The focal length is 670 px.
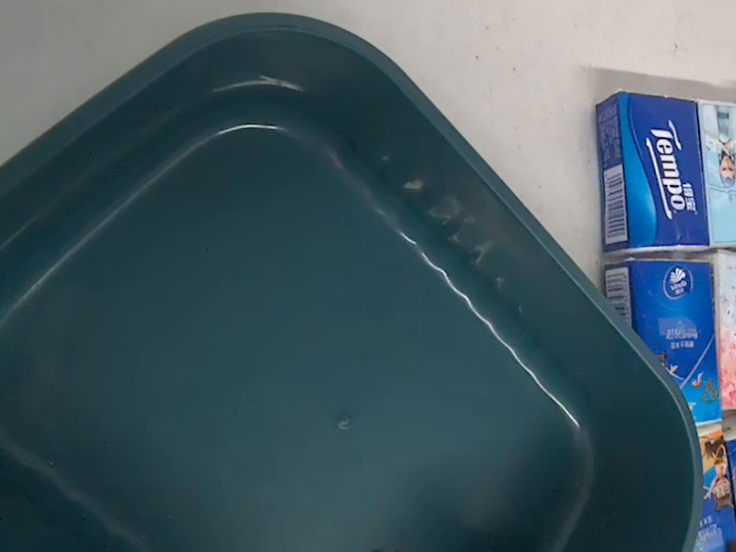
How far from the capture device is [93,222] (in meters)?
0.25

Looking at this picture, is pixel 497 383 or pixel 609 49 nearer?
pixel 497 383

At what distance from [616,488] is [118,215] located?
215 mm

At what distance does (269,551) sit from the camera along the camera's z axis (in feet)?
0.87

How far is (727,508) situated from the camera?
0.30m

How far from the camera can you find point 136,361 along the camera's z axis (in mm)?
255

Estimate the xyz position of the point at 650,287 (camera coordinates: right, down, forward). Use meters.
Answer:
(0.132, 0.006, 0.293)

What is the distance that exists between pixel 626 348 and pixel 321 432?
0.386ft

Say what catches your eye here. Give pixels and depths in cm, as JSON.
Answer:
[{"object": "teal storage box", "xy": [235, 317], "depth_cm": 26.4}]

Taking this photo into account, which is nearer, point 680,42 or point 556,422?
point 556,422

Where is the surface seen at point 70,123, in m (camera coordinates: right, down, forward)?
(-0.072, -0.038, 0.194)

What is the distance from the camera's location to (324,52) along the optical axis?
224 millimetres

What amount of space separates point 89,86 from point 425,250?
130 millimetres

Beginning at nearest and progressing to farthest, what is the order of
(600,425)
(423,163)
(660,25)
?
(423,163) < (600,425) < (660,25)

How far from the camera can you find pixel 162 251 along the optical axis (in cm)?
25.8

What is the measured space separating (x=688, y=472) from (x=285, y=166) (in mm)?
190

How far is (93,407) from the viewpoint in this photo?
0.25 meters

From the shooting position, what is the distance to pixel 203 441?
0.851 ft
